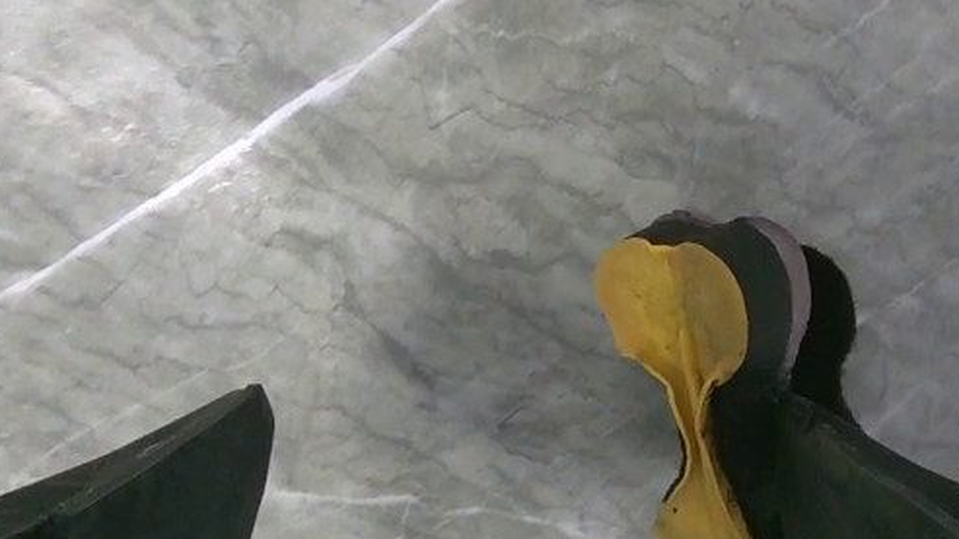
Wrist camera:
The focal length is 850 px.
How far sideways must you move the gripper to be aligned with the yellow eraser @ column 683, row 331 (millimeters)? 28 to the right
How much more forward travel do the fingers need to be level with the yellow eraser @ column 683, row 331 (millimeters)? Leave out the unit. 7
